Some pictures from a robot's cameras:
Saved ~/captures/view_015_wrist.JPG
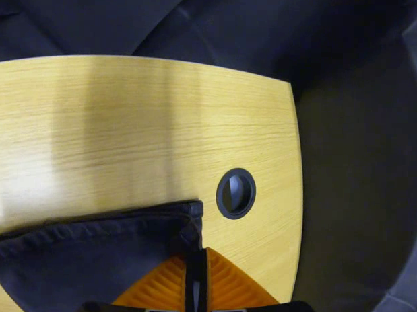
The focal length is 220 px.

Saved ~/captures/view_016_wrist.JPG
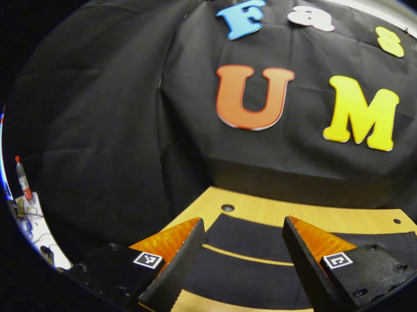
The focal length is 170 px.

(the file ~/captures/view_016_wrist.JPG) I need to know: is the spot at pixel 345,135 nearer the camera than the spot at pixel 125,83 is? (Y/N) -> Y.
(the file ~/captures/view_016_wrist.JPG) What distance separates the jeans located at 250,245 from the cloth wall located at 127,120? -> 66.4 cm.
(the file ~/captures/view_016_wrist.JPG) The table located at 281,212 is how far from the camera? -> 51.5 cm.
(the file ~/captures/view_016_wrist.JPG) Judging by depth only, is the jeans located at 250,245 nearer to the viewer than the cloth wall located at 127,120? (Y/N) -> Y.
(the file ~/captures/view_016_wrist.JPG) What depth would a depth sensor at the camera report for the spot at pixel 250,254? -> 31.8 cm.
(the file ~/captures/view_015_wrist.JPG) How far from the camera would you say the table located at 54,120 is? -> 11.5 cm.
